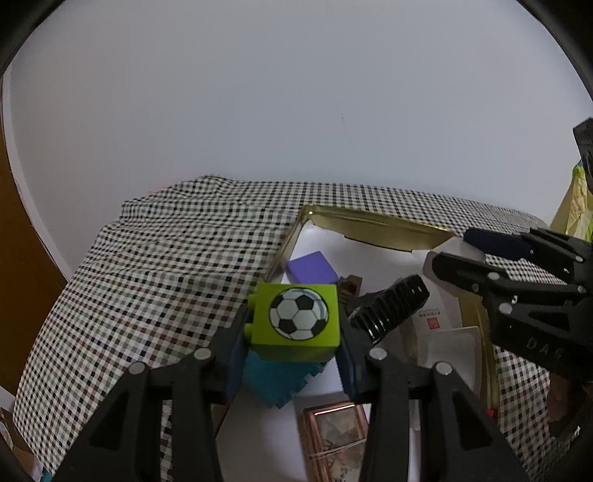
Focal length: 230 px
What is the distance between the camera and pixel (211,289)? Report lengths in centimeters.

21.7 cm

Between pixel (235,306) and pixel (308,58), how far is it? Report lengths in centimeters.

36.9 cm

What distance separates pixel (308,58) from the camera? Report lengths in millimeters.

265 mm

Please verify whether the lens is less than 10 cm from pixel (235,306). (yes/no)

no

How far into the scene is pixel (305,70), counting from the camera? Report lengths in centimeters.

28.1 cm

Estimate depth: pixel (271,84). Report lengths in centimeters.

30.1 cm

